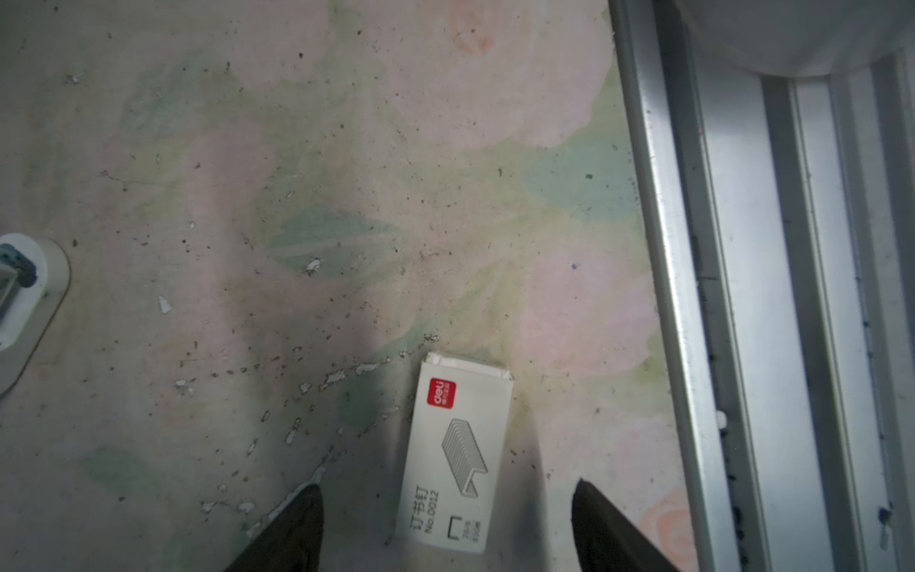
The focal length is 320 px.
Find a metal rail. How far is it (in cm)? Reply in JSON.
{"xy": [694, 297], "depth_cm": 11.3}
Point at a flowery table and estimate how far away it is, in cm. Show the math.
Pixel: (297, 173)
Edges: (72, 286), (653, 286)
Size in the image = 653 - 72 = 581 px
True size ≈ 22.3 cm
Depth = focal length · true size / size in the image = 320 · 22.3 / 581 = 12.3 cm
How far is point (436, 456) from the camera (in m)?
0.11
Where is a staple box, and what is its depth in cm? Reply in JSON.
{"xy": [453, 455], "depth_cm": 10.6}
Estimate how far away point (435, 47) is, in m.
0.12
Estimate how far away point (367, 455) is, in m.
0.12
